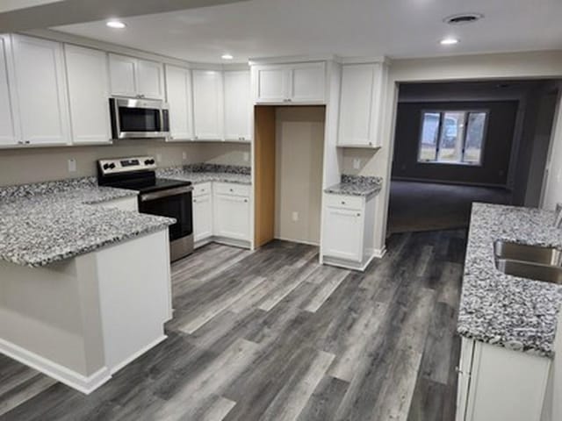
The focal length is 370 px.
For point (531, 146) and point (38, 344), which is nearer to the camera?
point (38, 344)

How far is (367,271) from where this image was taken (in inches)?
174

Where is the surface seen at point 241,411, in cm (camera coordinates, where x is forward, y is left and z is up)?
(221, 24, -120)

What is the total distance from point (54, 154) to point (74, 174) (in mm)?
279

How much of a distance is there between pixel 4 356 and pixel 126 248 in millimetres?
1239

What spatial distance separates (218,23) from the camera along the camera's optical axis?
9.57 ft

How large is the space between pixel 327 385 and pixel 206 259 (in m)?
2.60

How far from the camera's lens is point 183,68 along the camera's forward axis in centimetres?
480

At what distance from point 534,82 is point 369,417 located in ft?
23.2

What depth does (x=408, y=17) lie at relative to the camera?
2648 mm

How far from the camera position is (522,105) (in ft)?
31.0

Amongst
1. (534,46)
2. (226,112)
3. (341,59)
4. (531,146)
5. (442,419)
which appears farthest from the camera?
(531,146)

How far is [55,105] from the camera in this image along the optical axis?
3447mm

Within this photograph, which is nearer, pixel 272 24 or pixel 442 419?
pixel 442 419

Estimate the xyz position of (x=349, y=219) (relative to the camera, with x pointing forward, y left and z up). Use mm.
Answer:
(4328, -790, -107)

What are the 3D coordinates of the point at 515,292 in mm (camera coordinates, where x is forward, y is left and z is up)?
(1733, -1091, -381)

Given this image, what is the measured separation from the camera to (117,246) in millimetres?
2383

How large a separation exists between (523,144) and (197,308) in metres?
7.16

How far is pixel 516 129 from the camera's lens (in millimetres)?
9938

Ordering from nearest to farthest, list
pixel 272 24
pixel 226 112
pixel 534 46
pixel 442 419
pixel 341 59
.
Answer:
1. pixel 442 419
2. pixel 272 24
3. pixel 534 46
4. pixel 341 59
5. pixel 226 112

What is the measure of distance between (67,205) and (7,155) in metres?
0.88

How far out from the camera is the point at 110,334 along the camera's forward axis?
2426 mm

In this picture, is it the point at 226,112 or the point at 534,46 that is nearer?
the point at 534,46
